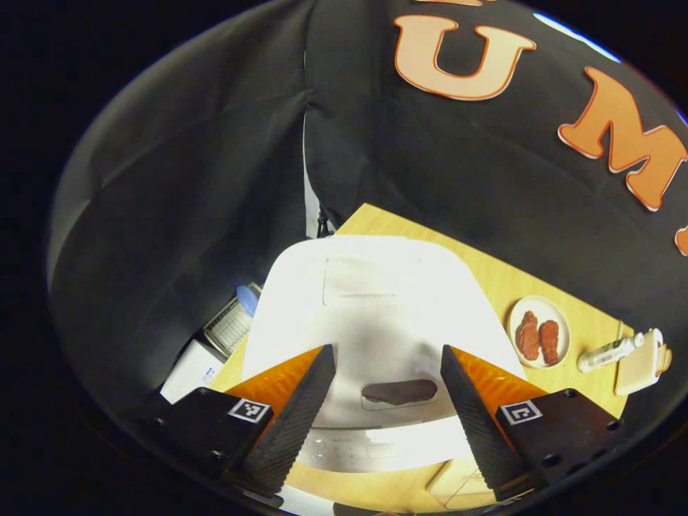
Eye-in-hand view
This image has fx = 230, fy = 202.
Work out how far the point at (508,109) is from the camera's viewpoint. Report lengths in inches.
10.9in
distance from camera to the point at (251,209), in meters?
0.753m
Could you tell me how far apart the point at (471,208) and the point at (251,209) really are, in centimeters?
70.5cm
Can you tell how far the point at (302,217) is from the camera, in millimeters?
1089mm
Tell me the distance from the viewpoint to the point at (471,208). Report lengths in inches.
20.7in
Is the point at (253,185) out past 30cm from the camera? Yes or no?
Yes
